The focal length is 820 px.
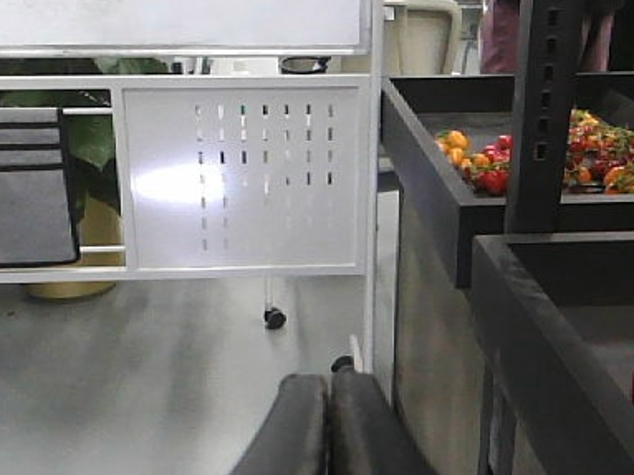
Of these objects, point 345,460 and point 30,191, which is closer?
point 345,460

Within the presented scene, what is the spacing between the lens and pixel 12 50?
1.38 m

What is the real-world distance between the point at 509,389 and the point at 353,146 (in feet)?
2.73

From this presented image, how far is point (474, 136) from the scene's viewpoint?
1385 millimetres

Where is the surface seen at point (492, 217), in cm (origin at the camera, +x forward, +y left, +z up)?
(88.8, -19.0, 2.2)

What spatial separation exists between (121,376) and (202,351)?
0.698 feet

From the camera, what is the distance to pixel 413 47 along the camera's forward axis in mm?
1918

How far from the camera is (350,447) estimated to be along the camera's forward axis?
95mm

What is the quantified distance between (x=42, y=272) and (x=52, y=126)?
28.2 centimetres

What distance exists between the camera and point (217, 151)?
1467 millimetres

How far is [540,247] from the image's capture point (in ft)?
2.58

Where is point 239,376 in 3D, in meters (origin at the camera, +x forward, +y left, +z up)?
(1.967, 0.187, -0.333)

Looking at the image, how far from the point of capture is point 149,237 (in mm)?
1522

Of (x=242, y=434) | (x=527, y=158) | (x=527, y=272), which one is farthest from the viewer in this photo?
(x=242, y=434)

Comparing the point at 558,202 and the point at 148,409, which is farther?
the point at 148,409

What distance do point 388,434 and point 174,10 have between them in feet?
4.48

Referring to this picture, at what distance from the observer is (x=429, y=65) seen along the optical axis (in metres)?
1.95

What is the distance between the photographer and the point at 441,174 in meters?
0.98

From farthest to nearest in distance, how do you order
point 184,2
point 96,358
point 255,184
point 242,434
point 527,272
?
1. point 96,358
2. point 242,434
3. point 255,184
4. point 184,2
5. point 527,272

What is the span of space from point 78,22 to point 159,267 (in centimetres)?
46.1

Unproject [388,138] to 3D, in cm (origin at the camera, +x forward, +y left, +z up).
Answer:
(140.0, -12.1, 17.1)

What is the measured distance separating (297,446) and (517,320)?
61.1 cm

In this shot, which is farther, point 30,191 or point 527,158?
point 30,191
